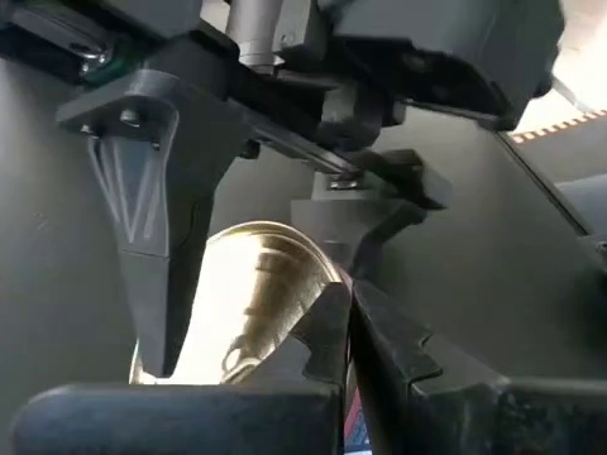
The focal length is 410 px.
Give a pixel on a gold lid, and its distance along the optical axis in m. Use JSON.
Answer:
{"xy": [254, 283], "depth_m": 0.135}

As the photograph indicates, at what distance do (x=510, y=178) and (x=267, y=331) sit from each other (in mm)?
211

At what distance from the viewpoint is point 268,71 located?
12.5 cm

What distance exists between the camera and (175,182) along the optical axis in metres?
0.10

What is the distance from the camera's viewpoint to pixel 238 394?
34 millimetres

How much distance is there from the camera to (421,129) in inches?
11.49

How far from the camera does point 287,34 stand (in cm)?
11.7

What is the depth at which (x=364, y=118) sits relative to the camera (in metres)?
0.14

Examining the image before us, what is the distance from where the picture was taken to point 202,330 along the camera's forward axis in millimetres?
135

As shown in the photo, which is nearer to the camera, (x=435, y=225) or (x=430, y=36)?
(x=430, y=36)

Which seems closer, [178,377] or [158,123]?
[158,123]

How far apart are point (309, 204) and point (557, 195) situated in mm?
172

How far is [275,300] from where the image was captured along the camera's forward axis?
12.9 cm

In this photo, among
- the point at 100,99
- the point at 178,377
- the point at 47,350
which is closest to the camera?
the point at 100,99

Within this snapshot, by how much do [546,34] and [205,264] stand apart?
12.6cm

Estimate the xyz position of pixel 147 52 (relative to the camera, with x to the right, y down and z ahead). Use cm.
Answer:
(-3.5, -4.0, 9.4)

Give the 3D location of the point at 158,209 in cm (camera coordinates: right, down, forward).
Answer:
(-3.6, -0.5, 10.4)

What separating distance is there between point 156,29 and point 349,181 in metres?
0.11
